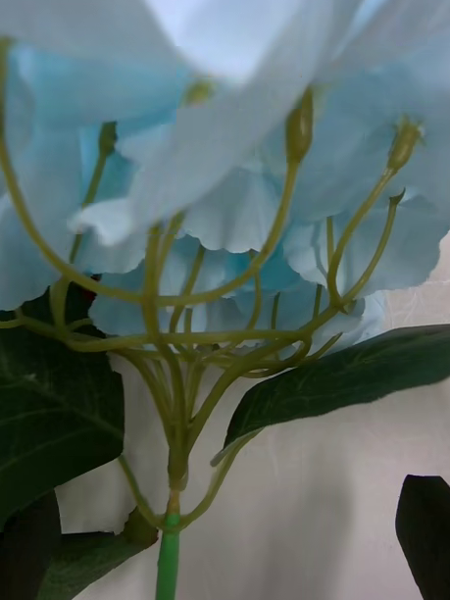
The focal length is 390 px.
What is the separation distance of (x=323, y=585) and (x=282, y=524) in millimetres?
22

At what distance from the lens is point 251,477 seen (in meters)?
0.130

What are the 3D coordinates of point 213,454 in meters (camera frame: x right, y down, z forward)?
(-0.004, 0.053, 0.132)

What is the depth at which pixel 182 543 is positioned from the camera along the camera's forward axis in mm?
128

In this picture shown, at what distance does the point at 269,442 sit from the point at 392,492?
0.043m

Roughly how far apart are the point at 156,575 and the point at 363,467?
0.254 feet

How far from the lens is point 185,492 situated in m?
0.131

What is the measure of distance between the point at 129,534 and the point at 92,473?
24mm

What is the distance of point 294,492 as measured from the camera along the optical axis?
129 mm

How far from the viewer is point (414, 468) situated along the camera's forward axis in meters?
0.128

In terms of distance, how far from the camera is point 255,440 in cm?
13.3

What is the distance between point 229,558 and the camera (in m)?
0.126

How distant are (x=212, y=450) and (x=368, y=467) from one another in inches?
2.07

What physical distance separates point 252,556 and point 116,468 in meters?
0.054

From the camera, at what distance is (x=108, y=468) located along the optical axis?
0.133 metres

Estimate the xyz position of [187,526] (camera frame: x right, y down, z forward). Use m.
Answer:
(-0.012, 0.076, 0.128)

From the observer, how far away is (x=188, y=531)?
12.8cm

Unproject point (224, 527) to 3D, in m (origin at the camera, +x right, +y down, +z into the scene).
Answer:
(0.000, 0.076, 0.128)
